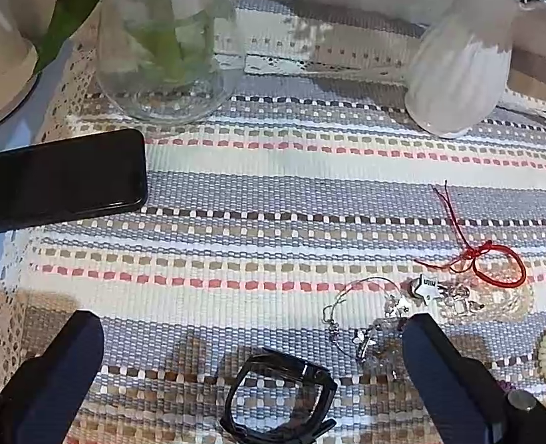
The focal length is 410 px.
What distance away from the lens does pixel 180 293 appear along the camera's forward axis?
275mm

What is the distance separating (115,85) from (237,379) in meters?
0.249

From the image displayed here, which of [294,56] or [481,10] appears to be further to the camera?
[294,56]

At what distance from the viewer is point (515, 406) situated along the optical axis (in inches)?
2.83

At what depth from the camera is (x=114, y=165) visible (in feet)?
1.016

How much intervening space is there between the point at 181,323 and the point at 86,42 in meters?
0.328

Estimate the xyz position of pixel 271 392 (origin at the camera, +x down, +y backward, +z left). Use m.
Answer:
(0.110, -0.250, 0.001)

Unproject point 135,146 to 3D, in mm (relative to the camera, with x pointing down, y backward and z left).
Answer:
(-62, -320, 113)

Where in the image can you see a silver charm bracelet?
(382, 317)

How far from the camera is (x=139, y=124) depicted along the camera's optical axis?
34.4 centimetres

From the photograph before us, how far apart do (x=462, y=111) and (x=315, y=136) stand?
0.135 meters

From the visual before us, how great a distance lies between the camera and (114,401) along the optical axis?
0.768ft

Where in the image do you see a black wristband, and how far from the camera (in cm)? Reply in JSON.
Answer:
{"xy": [280, 401], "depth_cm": 24.7}

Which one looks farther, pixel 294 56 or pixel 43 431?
pixel 294 56

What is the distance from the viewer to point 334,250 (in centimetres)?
30.3

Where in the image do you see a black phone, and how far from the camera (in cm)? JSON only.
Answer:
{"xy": [57, 180], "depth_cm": 29.7}

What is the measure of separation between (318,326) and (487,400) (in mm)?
203

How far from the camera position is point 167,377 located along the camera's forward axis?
246 mm

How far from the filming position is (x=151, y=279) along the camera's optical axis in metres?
0.278

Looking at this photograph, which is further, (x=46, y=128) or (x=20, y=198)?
(x=46, y=128)

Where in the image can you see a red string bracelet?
[491,261]
